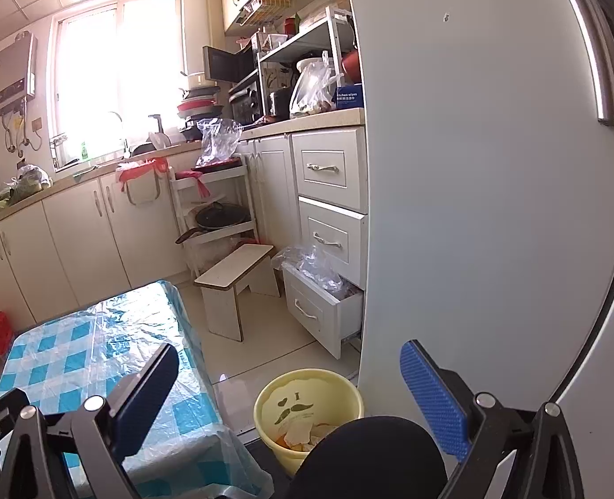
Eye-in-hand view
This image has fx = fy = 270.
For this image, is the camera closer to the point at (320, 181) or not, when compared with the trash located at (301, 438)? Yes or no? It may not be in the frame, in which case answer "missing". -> no
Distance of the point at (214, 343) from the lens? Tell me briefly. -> The depth at the point at (214, 343) is 99.9 centimeters.
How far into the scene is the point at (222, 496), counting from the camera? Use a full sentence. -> The point at (222, 496) appears at a camera distance of 20.8 centimeters.
